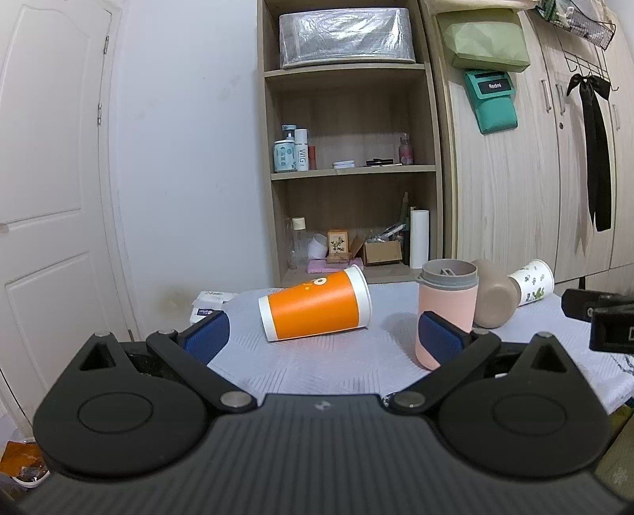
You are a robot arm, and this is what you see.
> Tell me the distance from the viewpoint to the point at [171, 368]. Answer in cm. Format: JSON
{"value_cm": 7.1}
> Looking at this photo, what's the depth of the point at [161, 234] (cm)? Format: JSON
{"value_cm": 120.9}
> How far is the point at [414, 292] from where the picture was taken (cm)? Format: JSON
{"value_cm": 49.9}
